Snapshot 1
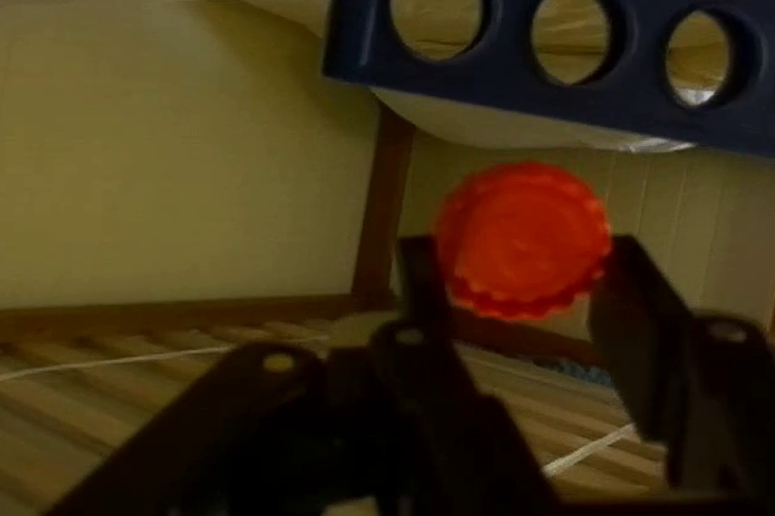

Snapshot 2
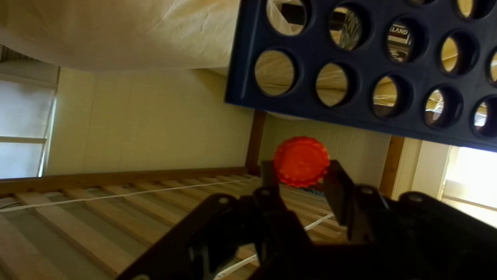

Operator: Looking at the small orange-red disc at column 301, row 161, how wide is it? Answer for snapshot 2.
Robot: Probably around 1.2 in.
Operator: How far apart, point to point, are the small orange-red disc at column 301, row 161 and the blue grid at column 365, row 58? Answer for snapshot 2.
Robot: Roughly 2.7 in.
